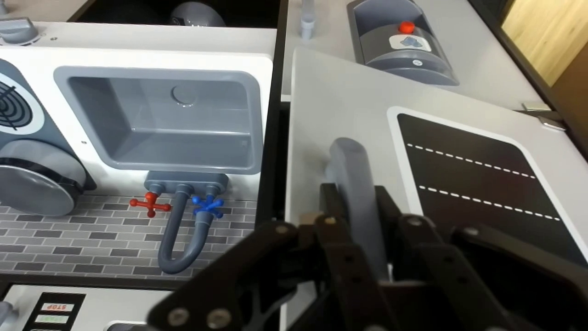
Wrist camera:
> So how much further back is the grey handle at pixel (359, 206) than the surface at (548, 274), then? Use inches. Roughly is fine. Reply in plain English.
The grey handle at pixel (359, 206) sits 2 in further back.
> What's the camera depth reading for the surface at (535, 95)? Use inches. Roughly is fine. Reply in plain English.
It's about 14 in away.
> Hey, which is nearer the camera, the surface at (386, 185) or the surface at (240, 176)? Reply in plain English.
the surface at (386, 185)
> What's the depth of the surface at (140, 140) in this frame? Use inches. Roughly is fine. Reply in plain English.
Approximately 22 in.
